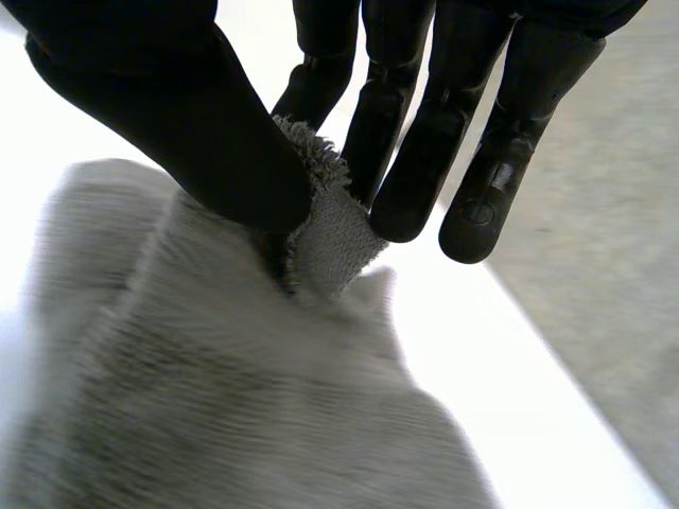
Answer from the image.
At what distance from the camera does the spot at (677,275) appear? (in inches) Roughly is fine. Answer: 20 inches
Find the depth of the spot at (567,287). (in inches) Roughly is fine. Answer: 23 inches
Less than 30 inches between the lens and the spot at (656,221)? True or false? Answer: true
what is distance of the spot at (613,252) to the camera
(in inches) Roughly is fine. Answer: 22 inches
Give me the depth of the spot at (653,446). (in inches) Roughly is fine. Answer: 19 inches
